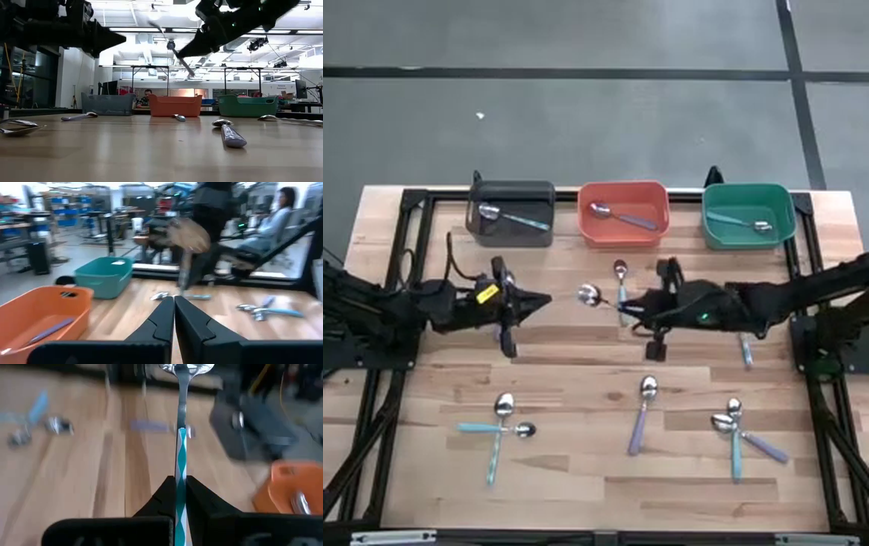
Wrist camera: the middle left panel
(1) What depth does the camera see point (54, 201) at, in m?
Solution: 4.54 meters, roughly.
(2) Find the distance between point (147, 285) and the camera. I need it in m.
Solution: Estimated at 0.63 meters.
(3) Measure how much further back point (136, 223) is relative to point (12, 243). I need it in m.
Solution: Close to 2.01 meters.
